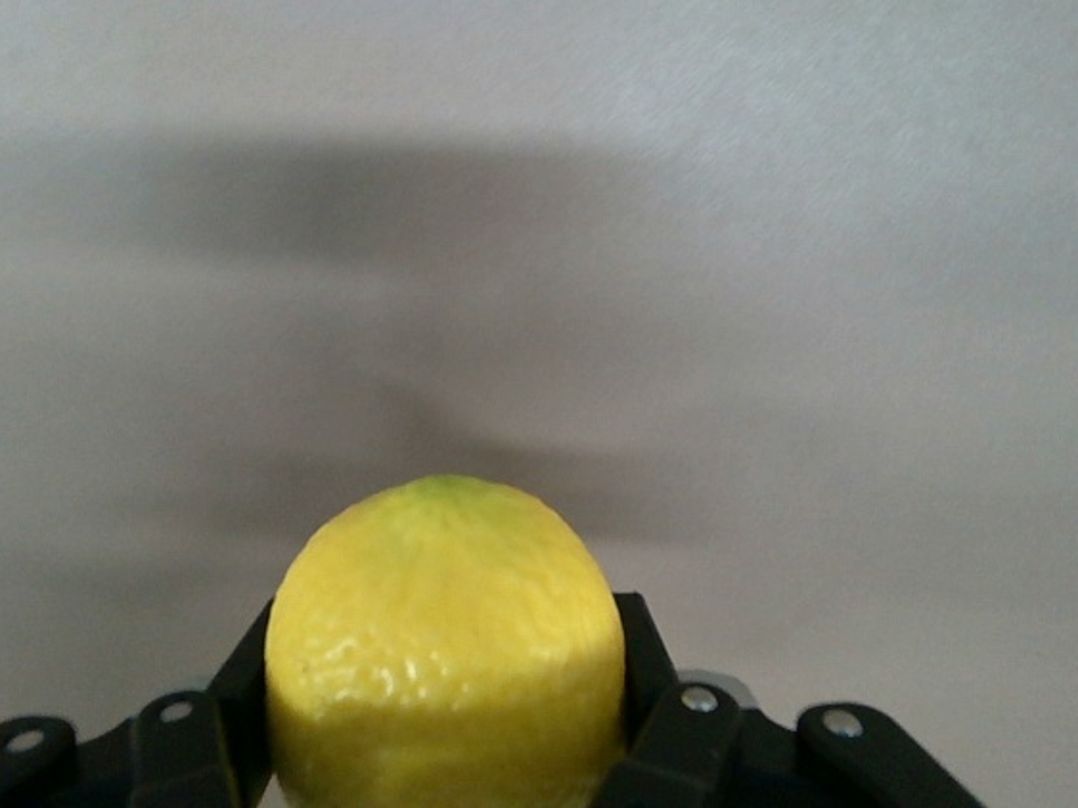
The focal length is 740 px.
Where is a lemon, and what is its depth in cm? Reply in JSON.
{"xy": [445, 655], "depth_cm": 11.1}
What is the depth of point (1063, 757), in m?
0.220
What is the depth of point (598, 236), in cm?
19.2
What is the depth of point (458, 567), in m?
0.121
